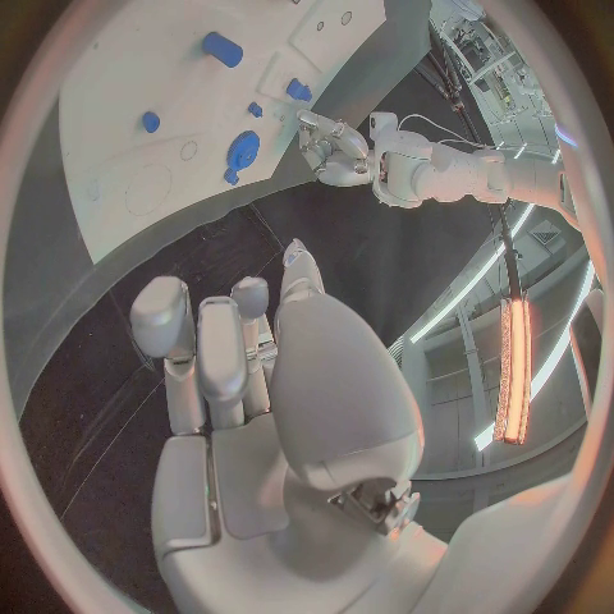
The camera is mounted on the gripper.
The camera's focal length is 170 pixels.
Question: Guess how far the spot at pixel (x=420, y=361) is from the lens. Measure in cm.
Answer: Maybe 221 centimetres.

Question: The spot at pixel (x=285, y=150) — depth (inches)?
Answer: 13 inches or so.

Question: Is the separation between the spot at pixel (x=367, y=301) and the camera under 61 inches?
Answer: yep

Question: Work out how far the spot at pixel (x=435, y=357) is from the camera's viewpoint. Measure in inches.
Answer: It's roughly 91 inches from the lens.

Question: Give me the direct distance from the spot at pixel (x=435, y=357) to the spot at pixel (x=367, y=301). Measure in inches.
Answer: About 87 inches apart.

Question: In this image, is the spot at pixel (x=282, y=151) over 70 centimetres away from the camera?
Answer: nope

